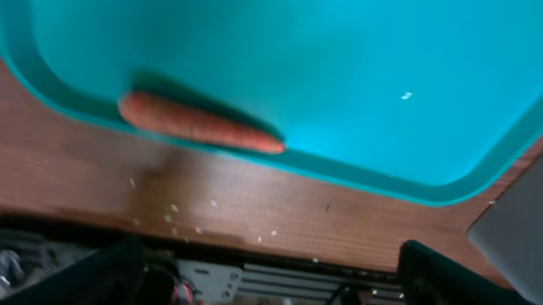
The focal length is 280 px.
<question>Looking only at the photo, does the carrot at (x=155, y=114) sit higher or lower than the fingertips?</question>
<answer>Higher.</answer>
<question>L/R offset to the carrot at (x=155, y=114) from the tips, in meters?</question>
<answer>Left by 0.081 meters.</answer>
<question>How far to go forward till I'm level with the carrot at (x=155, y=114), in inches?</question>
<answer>4.5 inches.</answer>
